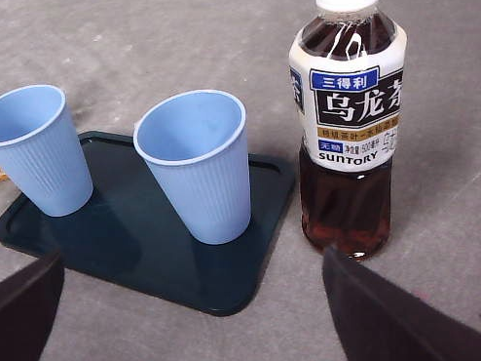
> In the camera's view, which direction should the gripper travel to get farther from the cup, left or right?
Right
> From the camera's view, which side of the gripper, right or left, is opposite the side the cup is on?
Right
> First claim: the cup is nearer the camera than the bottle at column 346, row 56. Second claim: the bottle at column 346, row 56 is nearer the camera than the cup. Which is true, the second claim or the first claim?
The second claim
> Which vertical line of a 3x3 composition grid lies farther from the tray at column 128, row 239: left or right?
Right
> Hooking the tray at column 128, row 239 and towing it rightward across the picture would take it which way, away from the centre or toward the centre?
Toward the centre
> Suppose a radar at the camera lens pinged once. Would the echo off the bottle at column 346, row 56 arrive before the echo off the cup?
Yes
